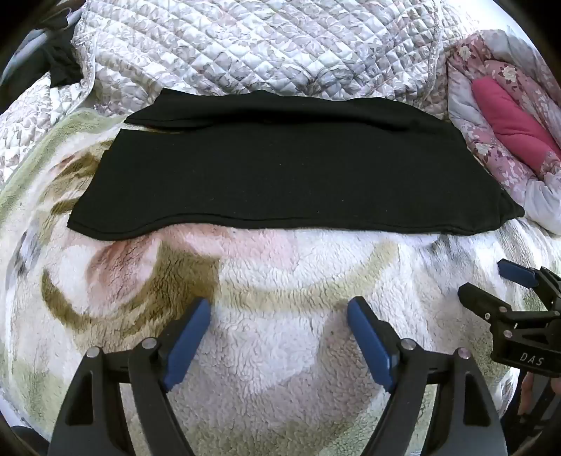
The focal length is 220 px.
**Tell me the distance from the viewpoint to the spot at (423, 179). Tell me briefly.**
Looks like 189 millimeters.

**Could you estimate how far the spot at (120, 376) is from the camera? Tell me briefly.**
53 millimeters.

**does the spot at (142, 195) exceed 98 millimeters in distance from the camera
Return a boolean.**
true

**Camera-to-spot at (197, 261) range? Tell me briefly.**
Roughly 127 millimeters.

**If you stretched a string from the spot at (197, 261) straight to the spot at (142, 195), how long would it be? Tell me briefly.**
About 90 millimeters.

**Give me the direct distance from the spot at (453, 290) to the spot at (405, 308). Tell me briefly.**
roughly 56 millimeters

**Range to the spot at (138, 313)? Answer in a sentence.**
The camera is 107 millimeters from the spot at (138, 313).

**how far away is the spot at (453, 290) from the camera in this shot
Tell me briefly.**
Depth: 121 millimeters.

